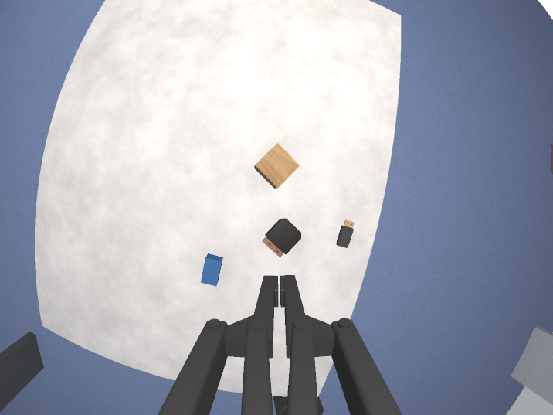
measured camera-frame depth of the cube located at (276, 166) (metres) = 0.288
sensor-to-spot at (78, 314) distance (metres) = 0.300
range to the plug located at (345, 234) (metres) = 0.335
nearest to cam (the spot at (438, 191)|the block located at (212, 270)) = block located at (212, 270)
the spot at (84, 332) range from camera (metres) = 0.303
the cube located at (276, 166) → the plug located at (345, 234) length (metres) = 0.138
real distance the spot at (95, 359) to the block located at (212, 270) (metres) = 1.280
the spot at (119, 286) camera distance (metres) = 0.308
